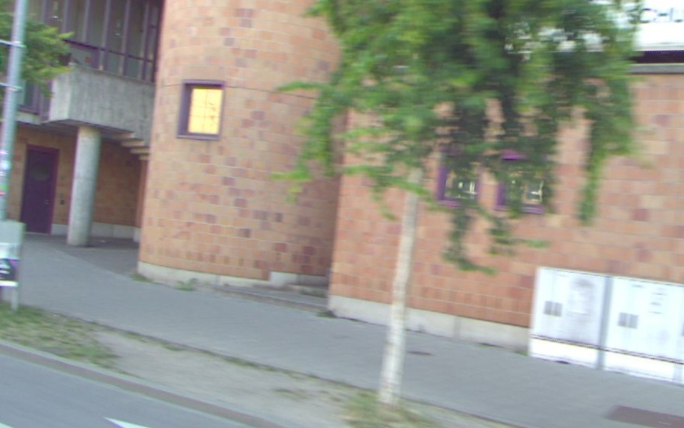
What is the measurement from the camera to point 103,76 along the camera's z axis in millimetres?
24625

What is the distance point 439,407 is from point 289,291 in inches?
371

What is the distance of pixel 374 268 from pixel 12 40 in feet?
22.4

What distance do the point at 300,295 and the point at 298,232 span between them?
135 cm

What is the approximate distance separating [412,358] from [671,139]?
499cm

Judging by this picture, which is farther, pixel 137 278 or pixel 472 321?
pixel 137 278

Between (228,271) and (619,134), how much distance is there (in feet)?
41.8

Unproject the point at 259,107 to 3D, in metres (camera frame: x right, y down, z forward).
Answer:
(-1.63, -2.12, 17.58)

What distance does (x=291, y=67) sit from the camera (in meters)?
17.6

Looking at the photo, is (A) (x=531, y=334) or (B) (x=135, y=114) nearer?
(A) (x=531, y=334)

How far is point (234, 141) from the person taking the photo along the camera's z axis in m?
17.6

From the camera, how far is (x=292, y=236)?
1754 cm

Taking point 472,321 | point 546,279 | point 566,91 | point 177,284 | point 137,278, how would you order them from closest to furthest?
1. point 566,91
2. point 546,279
3. point 472,321
4. point 177,284
5. point 137,278

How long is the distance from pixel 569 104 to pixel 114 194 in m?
25.4

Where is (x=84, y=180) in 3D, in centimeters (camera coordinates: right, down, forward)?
(-727, -88, 2505)

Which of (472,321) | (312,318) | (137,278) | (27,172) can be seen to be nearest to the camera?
(472,321)

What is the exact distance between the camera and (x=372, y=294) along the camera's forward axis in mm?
14730

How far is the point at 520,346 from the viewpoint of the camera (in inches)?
503

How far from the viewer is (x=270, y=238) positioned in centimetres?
1750

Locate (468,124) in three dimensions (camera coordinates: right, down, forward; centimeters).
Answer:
(112, -75, 705)

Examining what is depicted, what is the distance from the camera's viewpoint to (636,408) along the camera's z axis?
877 centimetres

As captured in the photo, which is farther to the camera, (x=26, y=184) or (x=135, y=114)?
(x=26, y=184)

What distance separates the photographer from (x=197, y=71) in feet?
59.6
